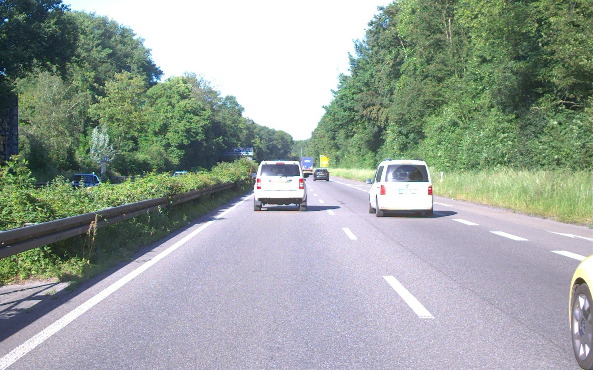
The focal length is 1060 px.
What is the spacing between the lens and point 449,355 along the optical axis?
871cm

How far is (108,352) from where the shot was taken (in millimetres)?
8766

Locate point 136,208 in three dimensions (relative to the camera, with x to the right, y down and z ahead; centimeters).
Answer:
(-310, 52, 2073)

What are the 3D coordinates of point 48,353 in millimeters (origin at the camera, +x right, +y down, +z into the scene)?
(-1996, 1391, 8581)

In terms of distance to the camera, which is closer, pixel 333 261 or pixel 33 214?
pixel 33 214

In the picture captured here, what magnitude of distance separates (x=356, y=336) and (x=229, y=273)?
223 inches

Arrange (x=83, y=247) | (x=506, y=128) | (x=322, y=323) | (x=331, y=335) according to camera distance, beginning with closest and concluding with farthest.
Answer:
(x=331, y=335), (x=322, y=323), (x=83, y=247), (x=506, y=128)

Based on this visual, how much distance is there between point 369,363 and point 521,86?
4522 centimetres

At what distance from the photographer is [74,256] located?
15891mm

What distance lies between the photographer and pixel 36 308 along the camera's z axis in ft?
36.6

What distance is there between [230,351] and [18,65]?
54.4 metres

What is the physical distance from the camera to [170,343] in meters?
9.15

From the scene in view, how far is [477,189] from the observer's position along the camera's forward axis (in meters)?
49.6

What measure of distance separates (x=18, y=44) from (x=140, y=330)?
2082 inches

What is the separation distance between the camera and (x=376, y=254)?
19.0 meters

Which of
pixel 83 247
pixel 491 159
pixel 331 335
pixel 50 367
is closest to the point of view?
pixel 50 367

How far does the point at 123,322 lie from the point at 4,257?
196 centimetres

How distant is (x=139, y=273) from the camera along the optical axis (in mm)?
14980

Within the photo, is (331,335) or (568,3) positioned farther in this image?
(568,3)

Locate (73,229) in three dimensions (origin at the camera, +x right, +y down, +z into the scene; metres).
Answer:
(-3.22, 0.70, 15.47)

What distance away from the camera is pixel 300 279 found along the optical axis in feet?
47.6

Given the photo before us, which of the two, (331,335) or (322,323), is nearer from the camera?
(331,335)

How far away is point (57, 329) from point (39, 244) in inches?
138
